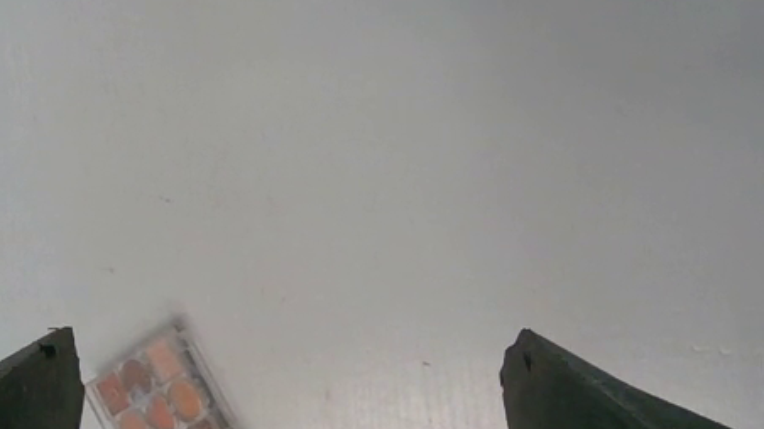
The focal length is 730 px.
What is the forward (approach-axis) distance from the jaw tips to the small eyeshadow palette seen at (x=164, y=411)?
80 mm
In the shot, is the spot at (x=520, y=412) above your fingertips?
no
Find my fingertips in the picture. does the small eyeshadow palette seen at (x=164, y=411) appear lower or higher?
lower
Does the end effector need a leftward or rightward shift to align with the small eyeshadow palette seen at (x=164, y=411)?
left
